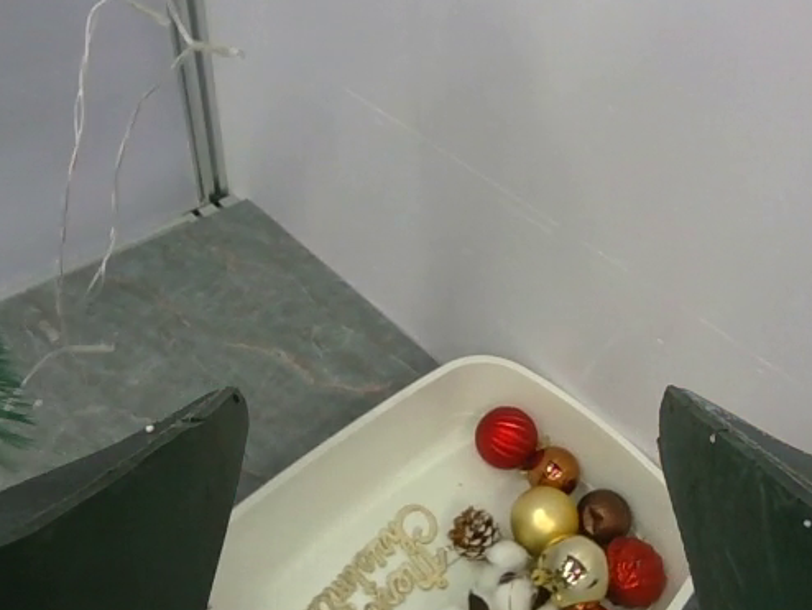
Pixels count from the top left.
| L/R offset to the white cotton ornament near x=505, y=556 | 40 millimeters right |
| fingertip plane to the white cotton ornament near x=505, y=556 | 131 millimeters |
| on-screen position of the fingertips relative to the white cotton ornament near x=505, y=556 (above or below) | above |
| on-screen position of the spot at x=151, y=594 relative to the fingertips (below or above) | below |
